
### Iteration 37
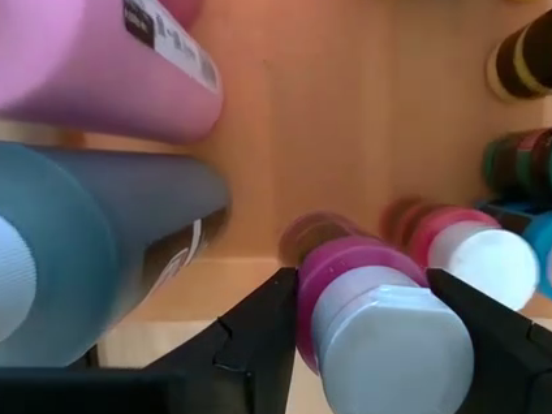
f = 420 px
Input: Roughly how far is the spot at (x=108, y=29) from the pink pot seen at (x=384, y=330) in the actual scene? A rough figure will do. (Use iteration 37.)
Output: About 8 centimetres.

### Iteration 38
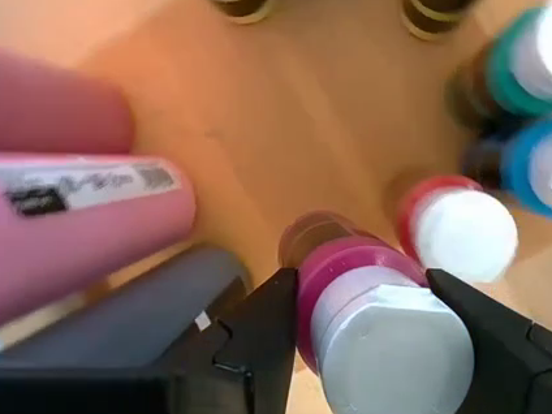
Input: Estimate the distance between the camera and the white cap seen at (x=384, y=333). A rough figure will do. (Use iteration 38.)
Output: About 7 centimetres.
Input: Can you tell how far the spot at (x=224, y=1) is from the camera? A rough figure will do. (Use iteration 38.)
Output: About 18 centimetres.

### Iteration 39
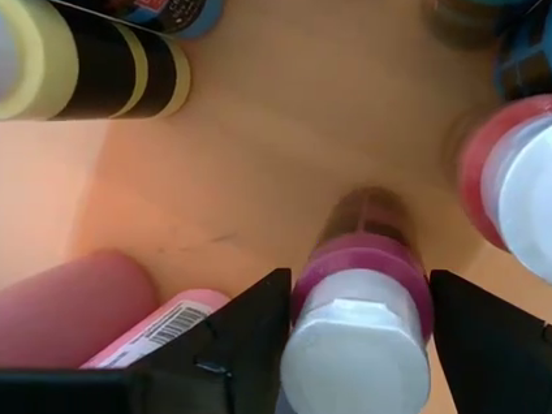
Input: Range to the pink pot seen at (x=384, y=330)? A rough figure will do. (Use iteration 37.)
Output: About 7 centimetres.
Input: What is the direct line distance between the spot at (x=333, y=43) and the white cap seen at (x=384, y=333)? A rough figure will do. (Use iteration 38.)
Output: About 17 centimetres.
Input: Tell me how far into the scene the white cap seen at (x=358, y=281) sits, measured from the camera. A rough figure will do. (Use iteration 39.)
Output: About 8 centimetres.
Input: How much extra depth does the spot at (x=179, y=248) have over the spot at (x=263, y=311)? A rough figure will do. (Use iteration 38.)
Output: About 15 centimetres.
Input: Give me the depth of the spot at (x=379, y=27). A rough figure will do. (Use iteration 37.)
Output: About 21 centimetres.
